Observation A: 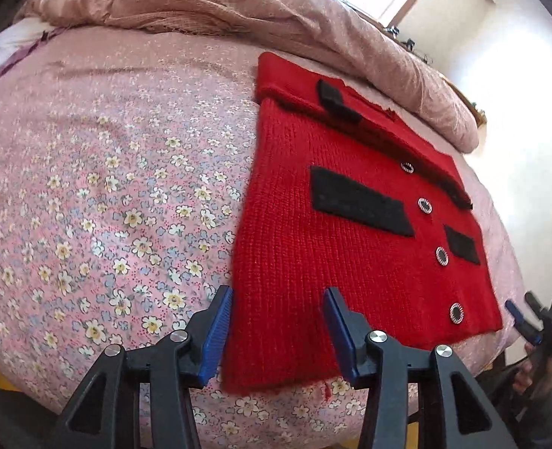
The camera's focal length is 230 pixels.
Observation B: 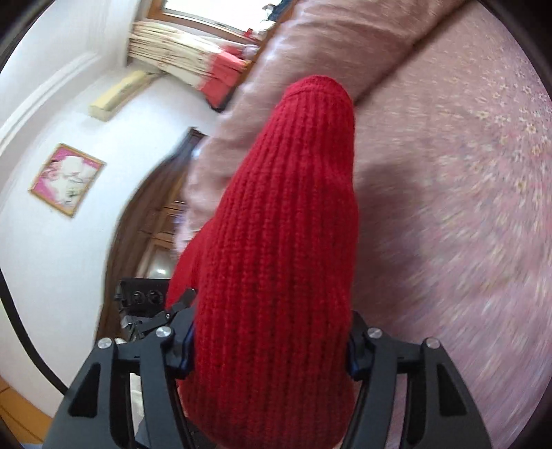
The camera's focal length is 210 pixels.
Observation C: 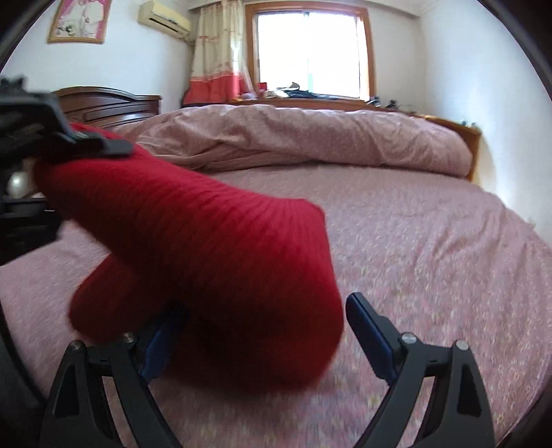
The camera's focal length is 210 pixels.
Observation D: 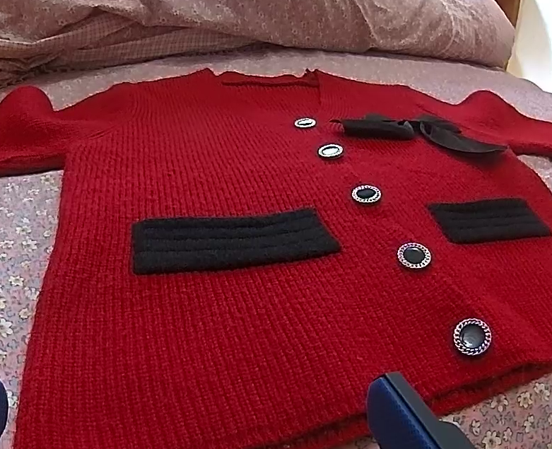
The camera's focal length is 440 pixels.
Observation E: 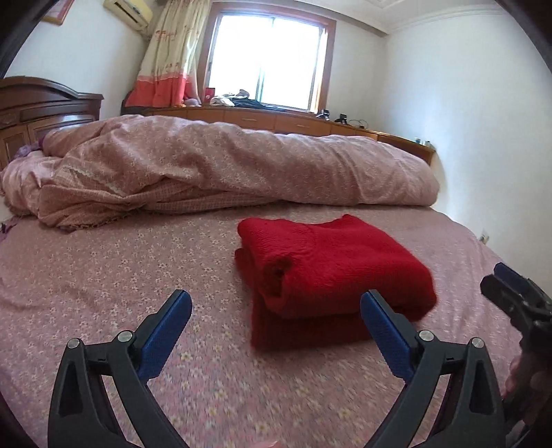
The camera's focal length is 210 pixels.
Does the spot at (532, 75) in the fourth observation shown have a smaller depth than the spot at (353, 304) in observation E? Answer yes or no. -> No
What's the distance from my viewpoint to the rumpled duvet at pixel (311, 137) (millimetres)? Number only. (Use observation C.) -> 504
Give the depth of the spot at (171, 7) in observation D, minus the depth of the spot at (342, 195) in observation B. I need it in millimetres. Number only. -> 433
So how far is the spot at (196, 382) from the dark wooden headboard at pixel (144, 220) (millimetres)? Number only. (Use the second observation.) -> 1606
